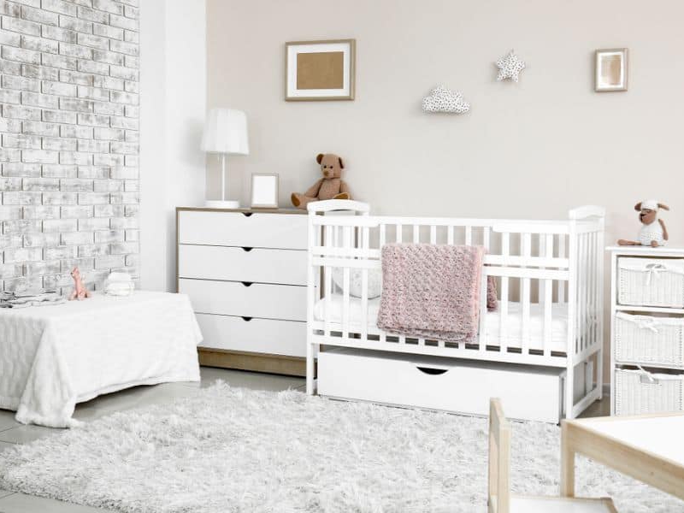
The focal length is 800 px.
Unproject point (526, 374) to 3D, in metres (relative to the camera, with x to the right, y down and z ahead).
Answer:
(0.72, 0.46, 3.12)

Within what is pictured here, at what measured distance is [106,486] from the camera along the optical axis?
2.36 m

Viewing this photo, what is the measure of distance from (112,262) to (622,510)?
2.85m

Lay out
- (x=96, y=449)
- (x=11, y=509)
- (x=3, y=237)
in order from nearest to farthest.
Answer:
(x=11, y=509)
(x=96, y=449)
(x=3, y=237)

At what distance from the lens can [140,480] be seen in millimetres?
2426

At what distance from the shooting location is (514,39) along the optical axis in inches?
148

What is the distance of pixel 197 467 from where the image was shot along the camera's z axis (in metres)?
2.55

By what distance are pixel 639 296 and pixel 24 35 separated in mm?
2872

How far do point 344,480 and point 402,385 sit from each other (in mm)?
962

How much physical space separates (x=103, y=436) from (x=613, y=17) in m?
2.78

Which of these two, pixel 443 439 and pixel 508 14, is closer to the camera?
pixel 443 439

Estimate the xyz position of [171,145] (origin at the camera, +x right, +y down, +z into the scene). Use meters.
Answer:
(-0.91, -0.59, 4.28)

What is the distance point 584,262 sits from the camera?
125 inches

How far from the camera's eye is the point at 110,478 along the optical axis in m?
2.44

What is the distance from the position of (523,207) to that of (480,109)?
1.70 ft

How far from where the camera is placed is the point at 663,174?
3.53 meters

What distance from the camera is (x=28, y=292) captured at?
142 inches

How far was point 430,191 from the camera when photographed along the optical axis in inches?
157

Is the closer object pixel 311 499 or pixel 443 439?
pixel 311 499

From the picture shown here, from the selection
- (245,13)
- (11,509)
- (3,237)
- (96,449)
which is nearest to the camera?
(11,509)

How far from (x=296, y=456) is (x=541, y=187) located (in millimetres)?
1826

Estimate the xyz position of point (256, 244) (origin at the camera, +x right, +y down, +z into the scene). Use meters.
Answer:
(-0.42, -0.06, 3.99)

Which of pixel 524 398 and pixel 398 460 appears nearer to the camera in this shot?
pixel 398 460
